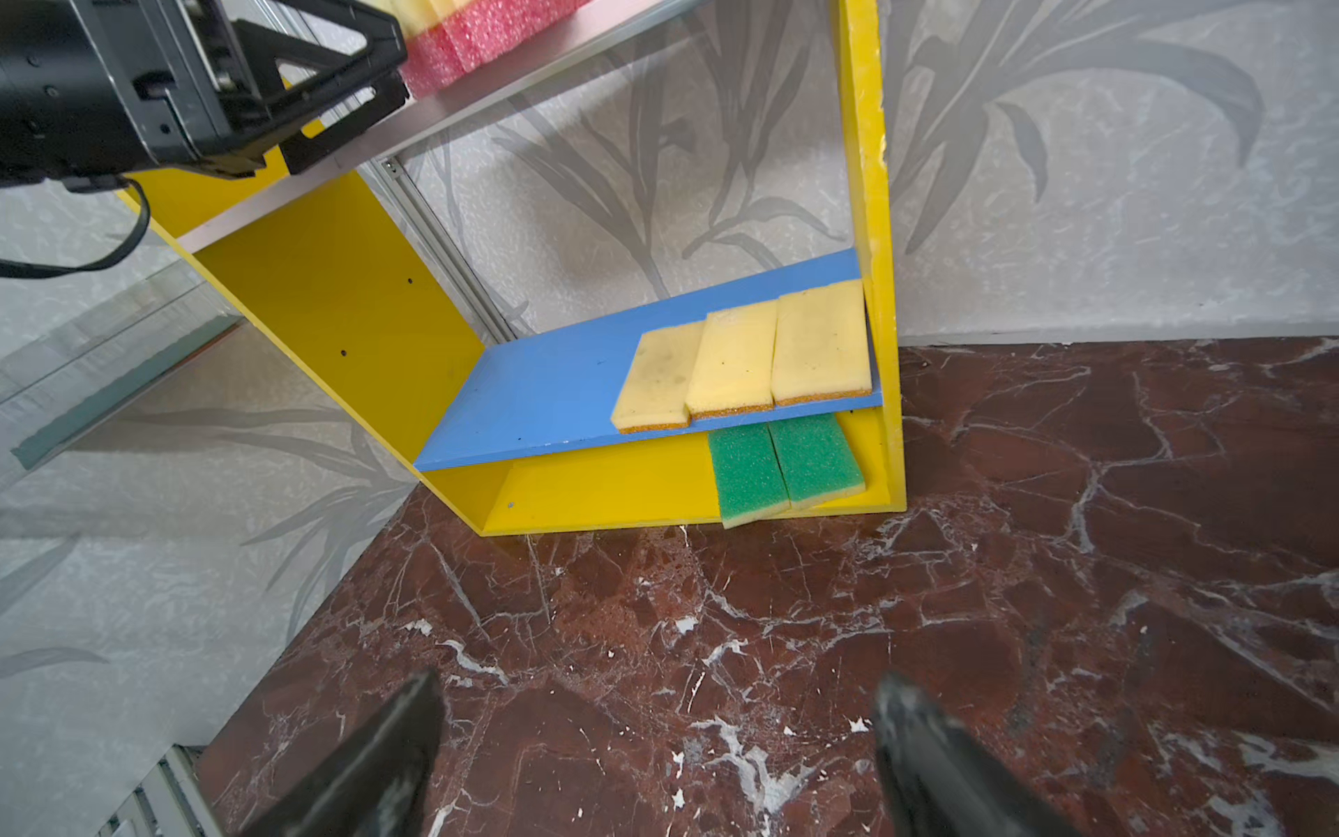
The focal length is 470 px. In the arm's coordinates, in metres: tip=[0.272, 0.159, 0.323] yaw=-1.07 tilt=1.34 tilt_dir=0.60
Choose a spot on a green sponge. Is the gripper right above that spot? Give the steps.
Green sponge: at (750, 486)
Where the gripper would land: below the picture
Error right in the picture ≈ -0.004 m
Error up in the picture ≈ 0.278 m
Picture right, in the arm's axes = (cos(yaw), sin(yaw)) = (cos(-1.07), sin(-1.07)) = (0.480, -0.877)
Picture up, in the arm's axes = (-sin(yaw), cos(yaw)) = (0.877, 0.480)
Move = error right × picture right + error up × picture up = -0.004 × (0.480, -0.877) + 0.278 × (0.877, 0.480) = (0.242, 0.137) m
New position = tip + move = (0.272, 0.159) + (0.242, 0.137) = (0.514, 0.296) m
Distance to move = √(0.242² + 0.137²) = 0.278 m
Lined up (within 0.02 m)? 0.278 ≥ 0.02, so no
